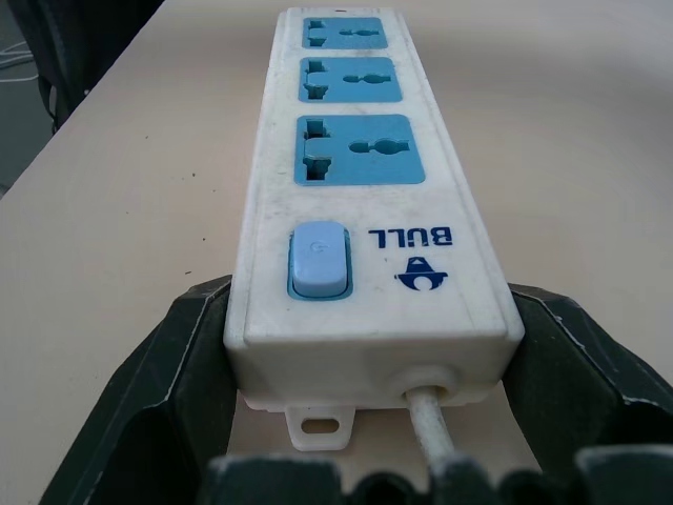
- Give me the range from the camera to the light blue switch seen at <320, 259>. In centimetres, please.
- About 7.8 centimetres
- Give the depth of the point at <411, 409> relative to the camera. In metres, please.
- About 0.081 metres
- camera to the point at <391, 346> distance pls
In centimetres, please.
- About 7.3 centimetres
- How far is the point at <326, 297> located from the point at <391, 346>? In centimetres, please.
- About 1.5 centimetres
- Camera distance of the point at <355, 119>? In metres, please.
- About 0.117 metres
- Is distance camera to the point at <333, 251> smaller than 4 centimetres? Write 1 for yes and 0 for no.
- 0
